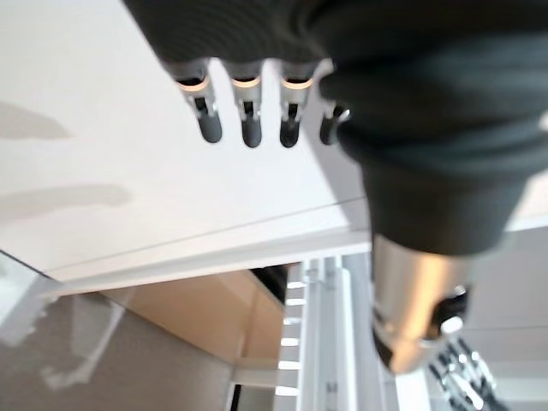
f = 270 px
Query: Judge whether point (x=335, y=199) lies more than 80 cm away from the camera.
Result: No.
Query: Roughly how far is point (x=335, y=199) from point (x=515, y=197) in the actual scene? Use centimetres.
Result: 27.7 cm.
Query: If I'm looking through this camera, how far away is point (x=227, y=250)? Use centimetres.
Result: 45.9 cm.
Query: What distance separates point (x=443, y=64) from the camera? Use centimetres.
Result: 4.6 cm.
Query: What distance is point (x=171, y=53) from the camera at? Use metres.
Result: 0.073 m.
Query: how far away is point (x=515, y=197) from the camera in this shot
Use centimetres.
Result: 6.1 cm.
